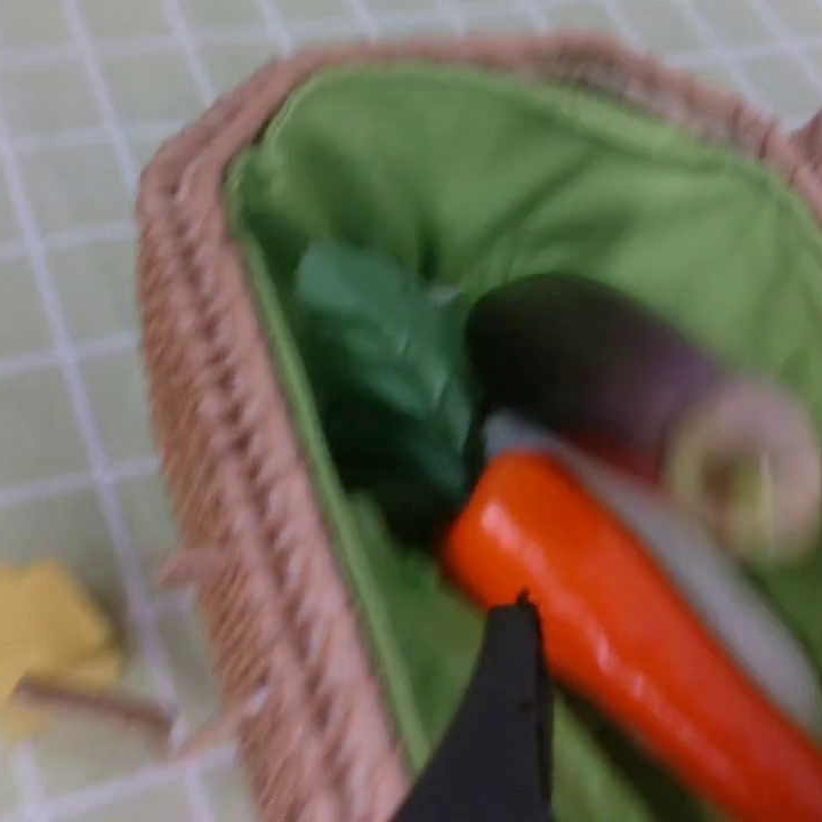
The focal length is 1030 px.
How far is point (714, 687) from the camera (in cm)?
22.9
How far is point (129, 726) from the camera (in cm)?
29.0
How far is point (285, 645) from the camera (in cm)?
18.8
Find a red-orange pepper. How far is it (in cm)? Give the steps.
Pixel: (538, 540)
Edge pixels: (608, 716), (700, 619)
Size in the image = sqrt((700 - 608)^2 + (716 - 619)^2) = 134 px
Real size ≈ 3.0 cm
Distance = focal length * real size / size in the image = 1030 * 3.0 / 134 = 23.1 cm
